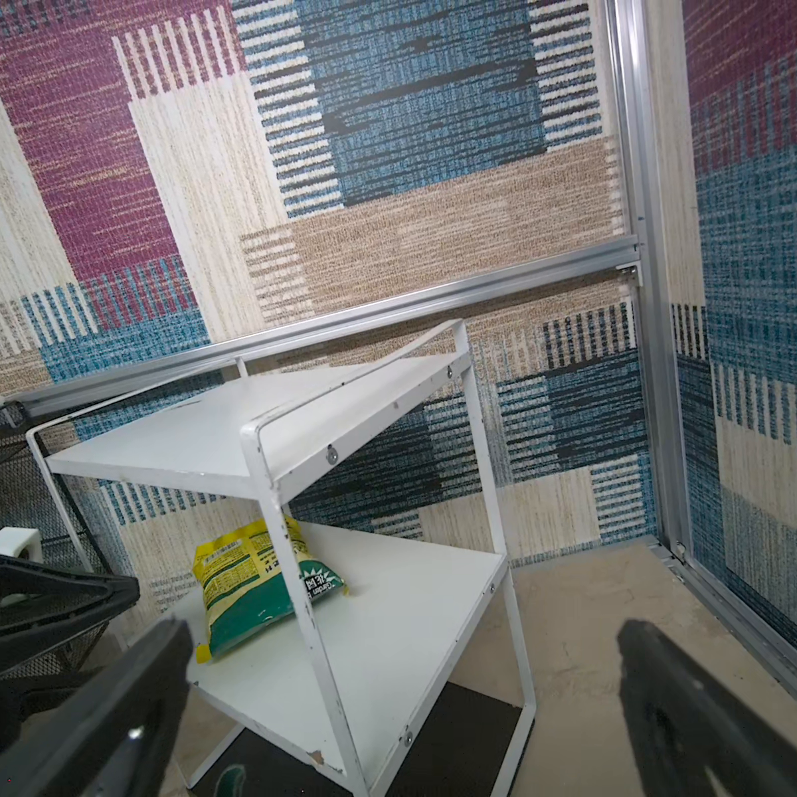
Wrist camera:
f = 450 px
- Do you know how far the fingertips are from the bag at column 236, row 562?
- approximately 392 millimetres
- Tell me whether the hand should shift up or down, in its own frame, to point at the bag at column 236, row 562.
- down
